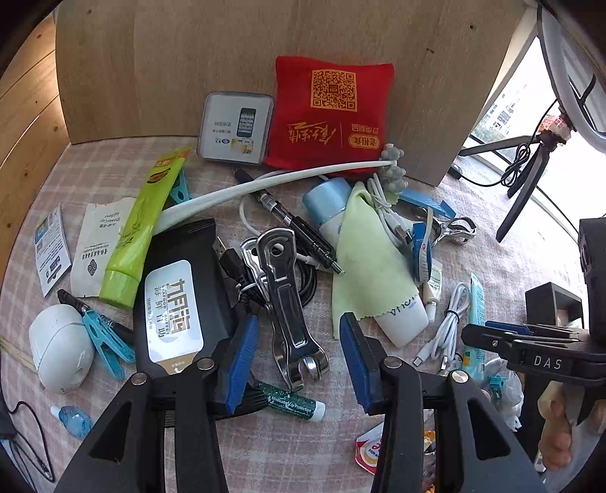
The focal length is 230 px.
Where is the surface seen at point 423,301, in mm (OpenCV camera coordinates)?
(107, 39, 177)

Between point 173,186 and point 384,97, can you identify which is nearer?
point 384,97

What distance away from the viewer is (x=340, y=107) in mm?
151

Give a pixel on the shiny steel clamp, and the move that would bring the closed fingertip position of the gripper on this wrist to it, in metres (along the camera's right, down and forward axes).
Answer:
(286, 299), offset (-0.006, -0.013, -0.014)

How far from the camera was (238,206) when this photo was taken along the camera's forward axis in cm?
19.4

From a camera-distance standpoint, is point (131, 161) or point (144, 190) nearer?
point (144, 190)

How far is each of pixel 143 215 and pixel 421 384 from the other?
0.636ft

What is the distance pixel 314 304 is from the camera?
0.555ft

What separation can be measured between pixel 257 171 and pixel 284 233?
131 millimetres

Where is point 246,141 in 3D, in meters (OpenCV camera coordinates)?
(-0.047, -0.104, 0.189)

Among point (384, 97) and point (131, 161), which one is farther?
point (131, 161)

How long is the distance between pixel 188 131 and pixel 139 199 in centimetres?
11.5

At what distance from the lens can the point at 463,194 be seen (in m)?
0.26

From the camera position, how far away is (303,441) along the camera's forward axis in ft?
0.41

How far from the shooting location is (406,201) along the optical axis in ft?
0.68

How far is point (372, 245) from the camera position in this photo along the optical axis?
6.34 inches

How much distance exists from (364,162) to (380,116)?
0.04 m

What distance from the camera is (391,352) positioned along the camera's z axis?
0.16 meters
